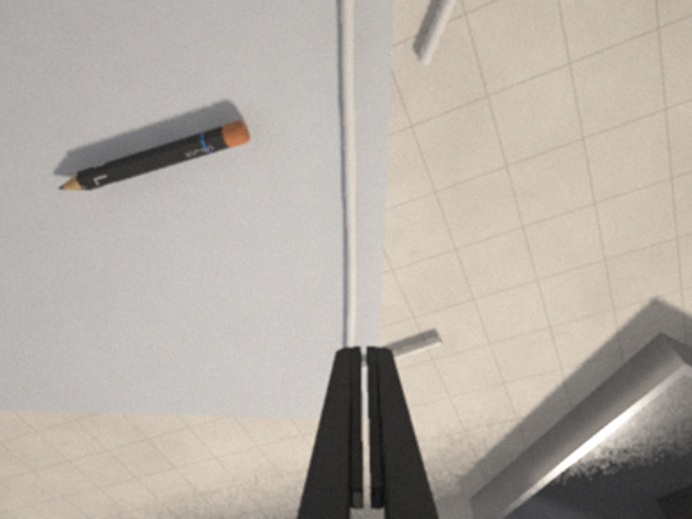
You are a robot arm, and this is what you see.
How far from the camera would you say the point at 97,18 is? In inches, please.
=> The point at 97,18 is at a depth of 7.0 in.
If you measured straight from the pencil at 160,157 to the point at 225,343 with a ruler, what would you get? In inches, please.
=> The straight-line distance between the pencil at 160,157 and the point at 225,343 is 4.2 in.
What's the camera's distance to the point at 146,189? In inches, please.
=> Along the camera's viewing axis, the point at 146,189 is 8.4 in out.
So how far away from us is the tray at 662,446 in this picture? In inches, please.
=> In camera coordinates, the tray at 662,446 has a depth of 11.2 in.
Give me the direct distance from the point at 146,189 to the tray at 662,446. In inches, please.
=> The 3D distance between the point at 146,189 and the tray at 662,446 comes to 12.3 in.
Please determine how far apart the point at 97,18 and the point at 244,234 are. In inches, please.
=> Measured point to point, the point at 97,18 and the point at 244,234 are 3.9 in apart.
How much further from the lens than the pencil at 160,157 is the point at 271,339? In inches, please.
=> The offset in depth of the point at 271,339 relative to the pencil at 160,157 is 2.4 in.
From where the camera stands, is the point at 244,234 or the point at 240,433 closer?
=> For the point at 244,234 versus the point at 240,433, closer to the camera is the point at 244,234.
